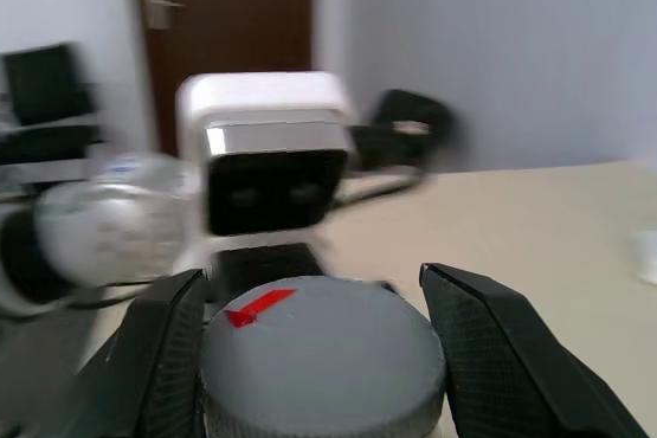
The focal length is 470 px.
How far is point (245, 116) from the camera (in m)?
0.13
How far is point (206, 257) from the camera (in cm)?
16.7
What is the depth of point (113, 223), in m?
0.24
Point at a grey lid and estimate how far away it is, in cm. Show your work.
Pixel: (329, 384)
Edges: (203, 375), (444, 375)
Apparent size = 444 − 203 = 241 px
Actual size ≈ 4.2 cm
Distance from the camera = focal length × actual size / apparent size = 470 × 4.2 / 241 = 8.2 cm
